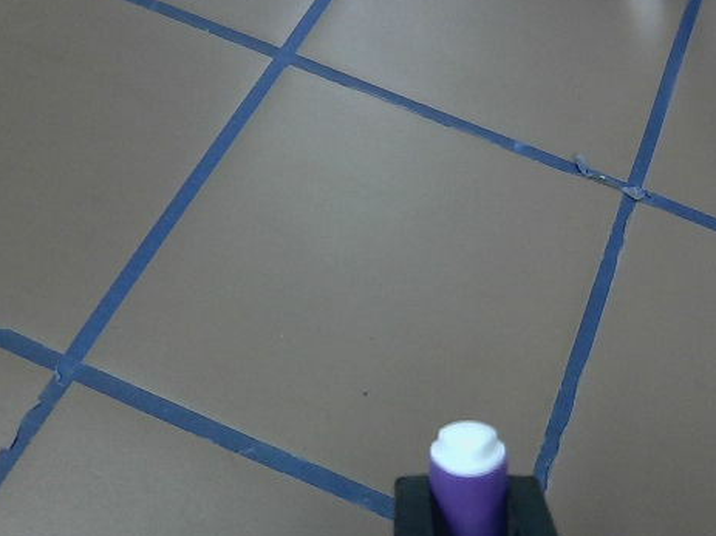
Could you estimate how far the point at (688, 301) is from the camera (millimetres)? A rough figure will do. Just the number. 412
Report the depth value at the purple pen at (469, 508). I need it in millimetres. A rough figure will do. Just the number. 138
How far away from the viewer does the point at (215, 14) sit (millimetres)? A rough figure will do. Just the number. 499
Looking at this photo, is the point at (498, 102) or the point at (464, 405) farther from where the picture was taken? point at (498, 102)
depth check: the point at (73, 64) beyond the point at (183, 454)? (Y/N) Y
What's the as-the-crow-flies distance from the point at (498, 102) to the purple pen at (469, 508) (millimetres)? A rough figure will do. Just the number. 380
